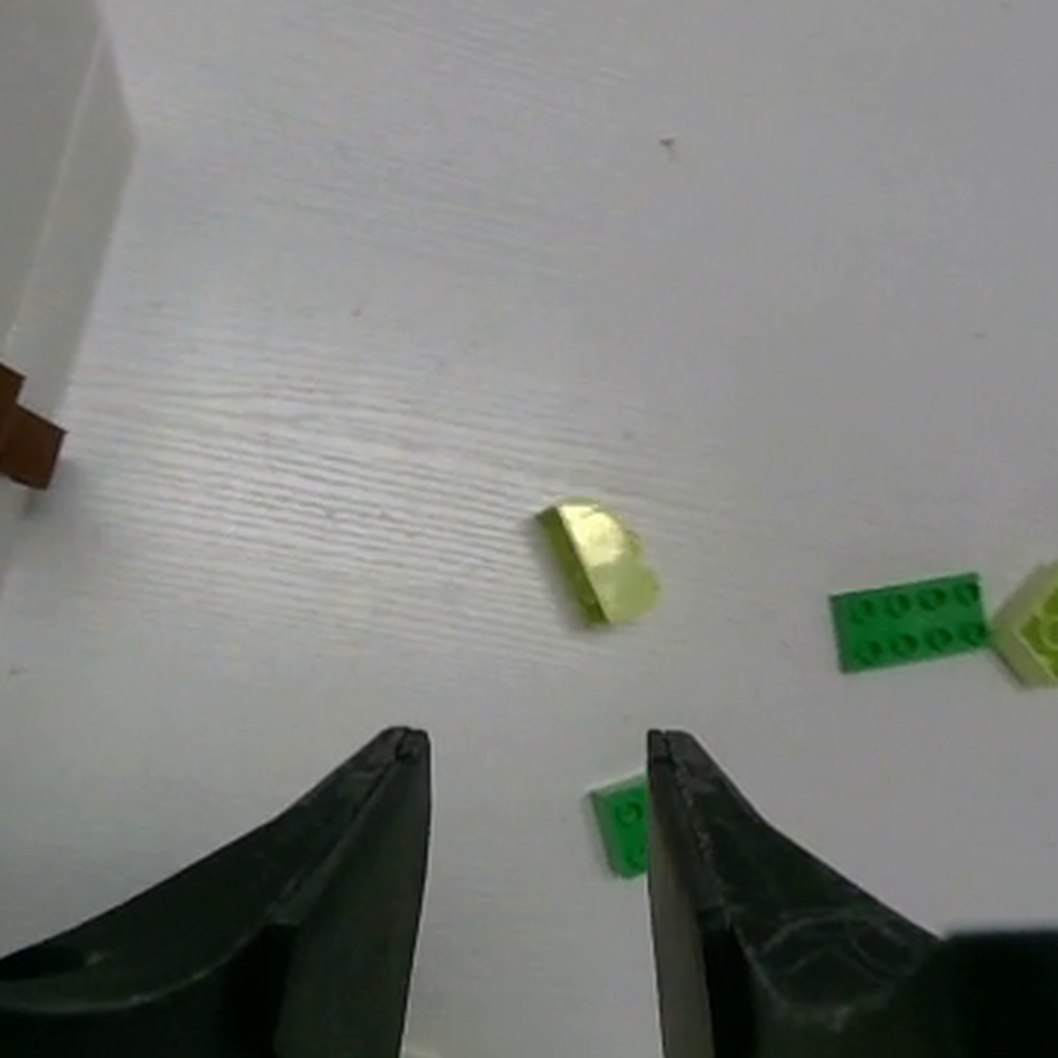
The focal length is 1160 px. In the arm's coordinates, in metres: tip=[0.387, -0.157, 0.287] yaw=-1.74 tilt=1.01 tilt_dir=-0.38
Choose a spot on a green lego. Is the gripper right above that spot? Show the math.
Green lego: at (927, 619)
Going straight down, the gripper lands at: (323, 739)
Offset right in the picture ≈ 0.233 m
Offset up in the picture ≈ 0.048 m
Picture right, in the arm's axes = (cos(yaw), sin(yaw)) = (cos(-1.74), sin(-1.74)) = (-0.168, -0.986)
Picture up, in the arm's axes = (-sin(yaw), cos(yaw)) = (0.986, -0.168)
Move = offset right · picture right + offset up · picture up = 0.233 · (-0.168, -0.986) + 0.048 · (0.986, -0.168) = (0.008, -0.238) m
Target = tip + move = (0.387, -0.157) + (0.008, -0.238) = (0.395, -0.395) m
Length of the move = √(0.008² + (-0.238)²) = 0.238 m
Lined up (within 0.02 m)? 0.238 ≥ 0.02, so no
